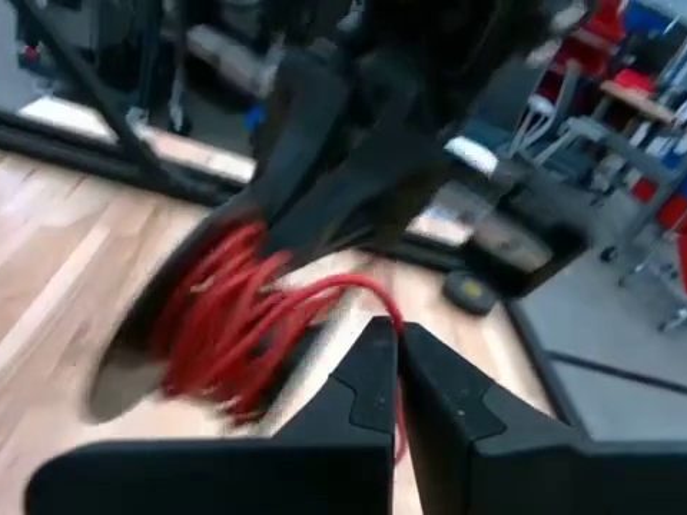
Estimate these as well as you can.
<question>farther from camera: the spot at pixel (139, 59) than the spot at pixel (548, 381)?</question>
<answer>Yes</answer>
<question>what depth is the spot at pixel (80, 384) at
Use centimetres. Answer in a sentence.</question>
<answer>The camera is 35.6 centimeters from the spot at pixel (80, 384).</answer>
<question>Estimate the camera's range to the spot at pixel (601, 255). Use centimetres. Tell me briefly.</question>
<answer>Somewhere near 320.2 centimeters.</answer>
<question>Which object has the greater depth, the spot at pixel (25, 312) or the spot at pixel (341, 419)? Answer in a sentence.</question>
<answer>The spot at pixel (25, 312) is the farther one.</answer>
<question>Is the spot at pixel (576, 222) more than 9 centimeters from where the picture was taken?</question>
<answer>Yes</answer>
